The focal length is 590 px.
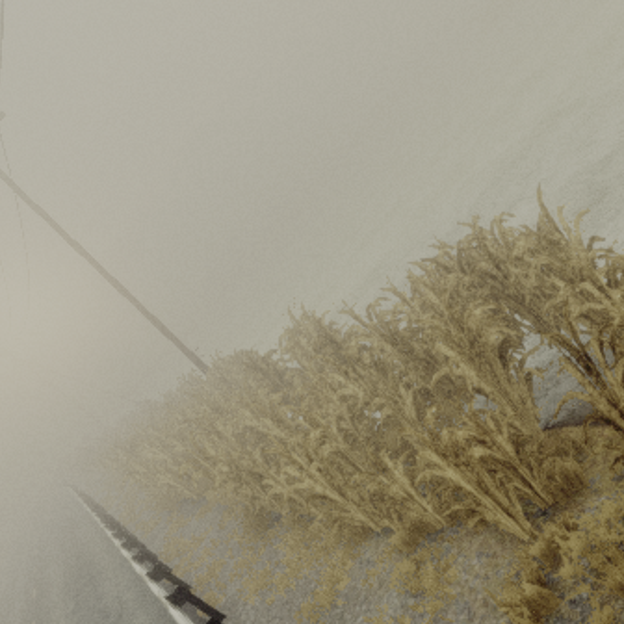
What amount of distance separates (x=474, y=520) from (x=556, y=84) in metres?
19.1

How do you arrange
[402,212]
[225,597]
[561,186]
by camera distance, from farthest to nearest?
[402,212]
[561,186]
[225,597]

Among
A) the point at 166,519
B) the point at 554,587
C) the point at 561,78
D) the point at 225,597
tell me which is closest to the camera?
the point at 554,587

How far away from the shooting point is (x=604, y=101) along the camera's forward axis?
14555mm

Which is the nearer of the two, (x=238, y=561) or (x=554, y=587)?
(x=554, y=587)

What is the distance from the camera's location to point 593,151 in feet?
41.1

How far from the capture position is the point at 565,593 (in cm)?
437

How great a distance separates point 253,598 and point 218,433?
4.36 m

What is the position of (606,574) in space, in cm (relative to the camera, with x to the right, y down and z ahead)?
(231, 206, 420)

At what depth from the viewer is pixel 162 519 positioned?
17289 mm

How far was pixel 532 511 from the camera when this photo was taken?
5405 millimetres

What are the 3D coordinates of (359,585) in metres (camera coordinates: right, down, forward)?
(0.58, 3.33, 6.76)

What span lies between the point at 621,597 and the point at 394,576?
2.45m

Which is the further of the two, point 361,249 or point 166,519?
point 361,249

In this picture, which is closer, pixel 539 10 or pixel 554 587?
pixel 554 587

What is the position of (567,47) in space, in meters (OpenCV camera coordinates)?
(10.15, -10.18, 24.22)

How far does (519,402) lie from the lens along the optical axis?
20.8ft

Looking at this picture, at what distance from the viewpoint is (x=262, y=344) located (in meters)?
29.8

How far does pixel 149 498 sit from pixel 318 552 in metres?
14.4

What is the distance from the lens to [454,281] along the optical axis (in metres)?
8.12
